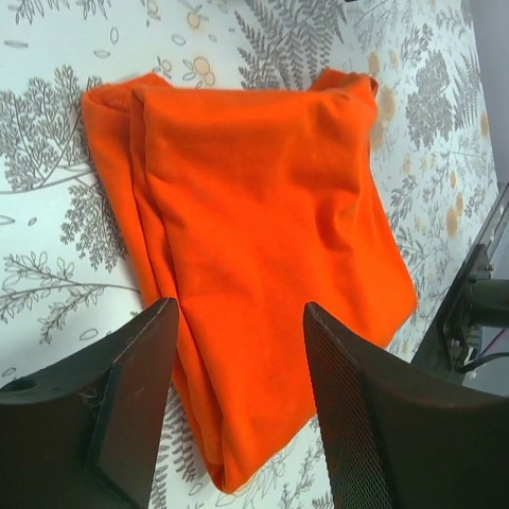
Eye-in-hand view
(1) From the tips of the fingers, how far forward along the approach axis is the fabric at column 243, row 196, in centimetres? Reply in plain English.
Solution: Counting only the direction the gripper points, the fabric at column 243, row 196 is ahead of the jaw tips by 8.0 centimetres.
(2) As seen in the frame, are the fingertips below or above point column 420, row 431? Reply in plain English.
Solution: The fingertips appear above point column 420, row 431 in the frame.
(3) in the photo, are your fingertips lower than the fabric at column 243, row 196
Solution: Yes.
